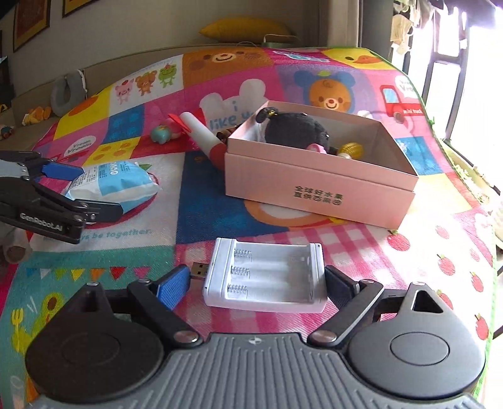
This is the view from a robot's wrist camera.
Q: Given the white USB battery charger and the yellow cushion, return the one farther from the camera.
A: the yellow cushion
Q: Estimate depth: the pink cardboard box.
A: 22.2 cm
Q: What's the camera's distance to the black plush toy?
A: 28.9 cm
Q: Give me a length estimate for the white USB battery charger.
A: 6.3 cm
